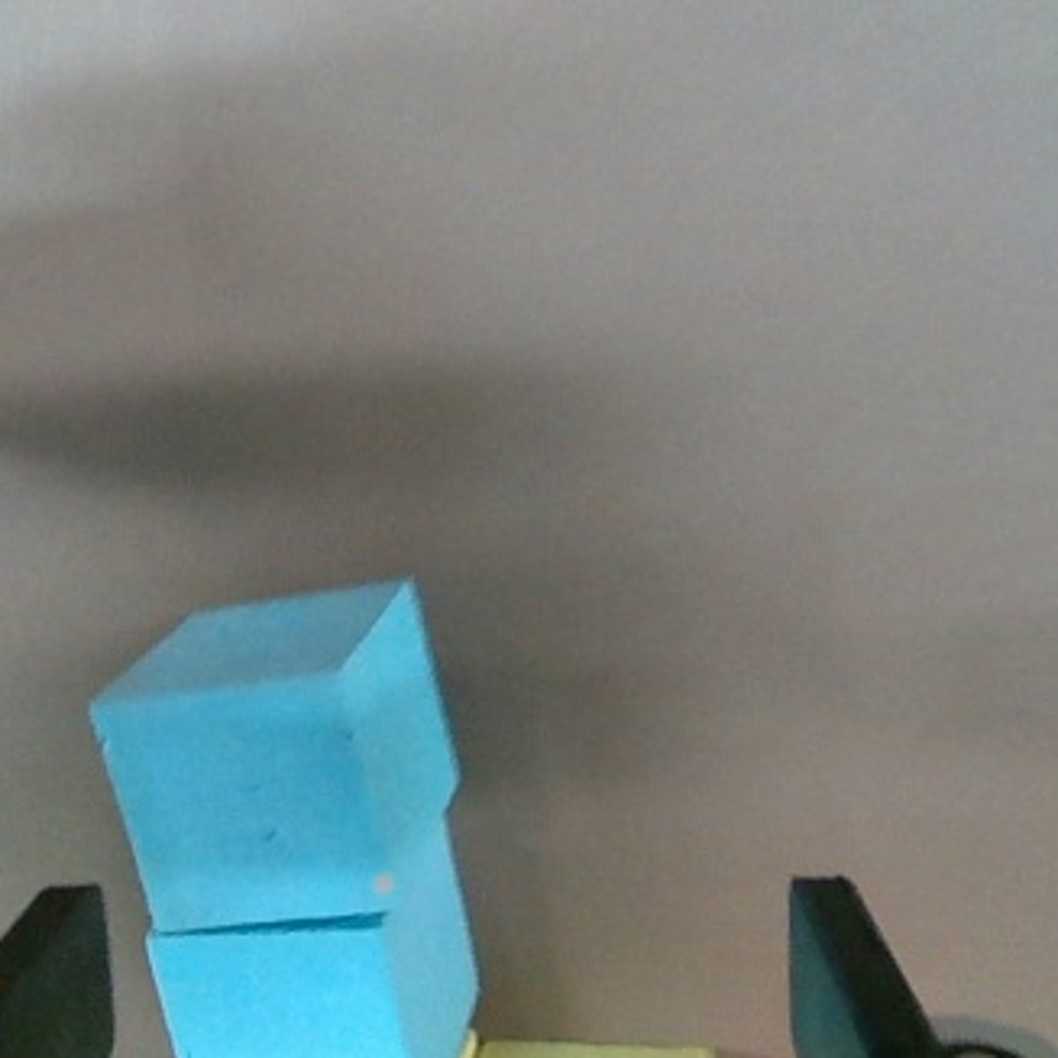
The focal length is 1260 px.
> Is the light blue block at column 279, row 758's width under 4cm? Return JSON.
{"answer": false}
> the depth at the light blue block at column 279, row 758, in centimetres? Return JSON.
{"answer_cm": 27.6}
